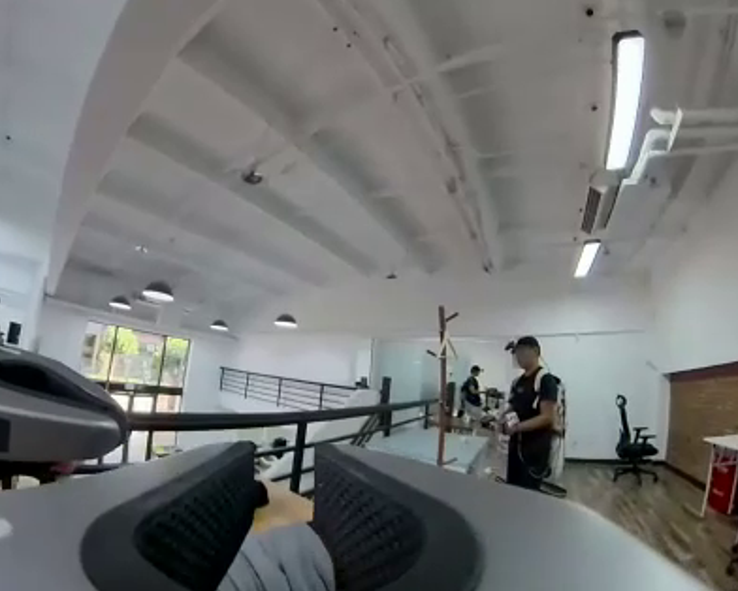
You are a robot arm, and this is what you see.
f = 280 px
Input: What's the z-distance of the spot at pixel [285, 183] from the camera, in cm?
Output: Looks like 363.0 cm.
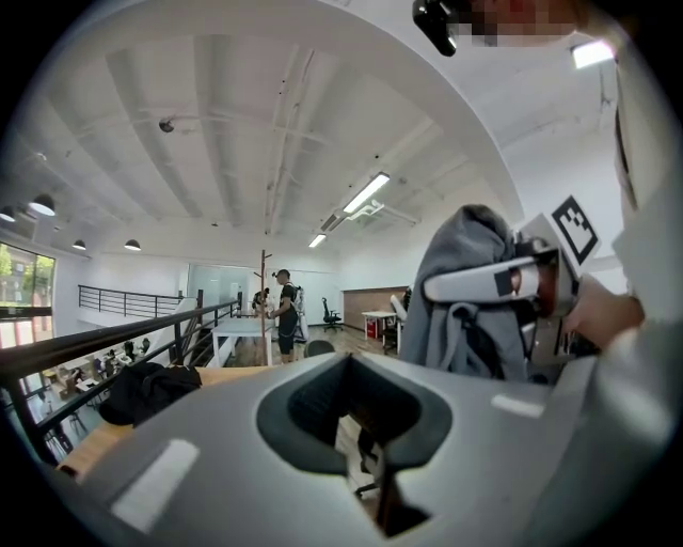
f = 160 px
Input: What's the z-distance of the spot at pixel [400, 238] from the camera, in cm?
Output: Looks like 377.5 cm.
